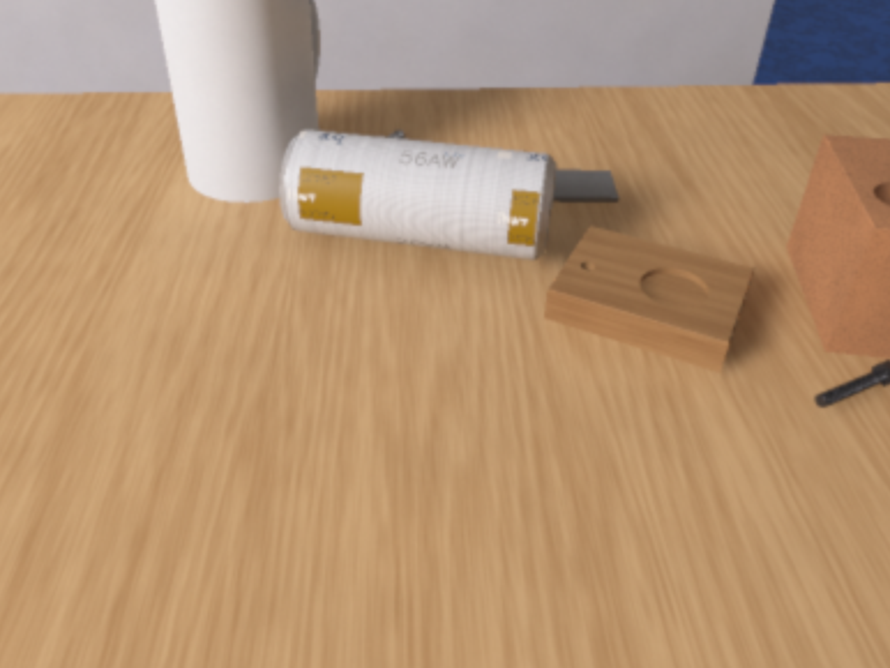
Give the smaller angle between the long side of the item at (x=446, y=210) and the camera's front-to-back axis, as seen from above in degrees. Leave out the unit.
80

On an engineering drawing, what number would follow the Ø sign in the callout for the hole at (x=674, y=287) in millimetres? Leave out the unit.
30

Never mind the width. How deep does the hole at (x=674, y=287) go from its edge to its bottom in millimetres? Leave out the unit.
3

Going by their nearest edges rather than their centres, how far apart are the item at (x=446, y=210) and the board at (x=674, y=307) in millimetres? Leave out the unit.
13

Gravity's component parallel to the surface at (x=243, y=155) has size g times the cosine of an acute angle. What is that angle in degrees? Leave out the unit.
0

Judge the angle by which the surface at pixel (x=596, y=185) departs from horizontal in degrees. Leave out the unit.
1

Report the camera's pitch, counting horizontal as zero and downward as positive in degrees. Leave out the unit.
40

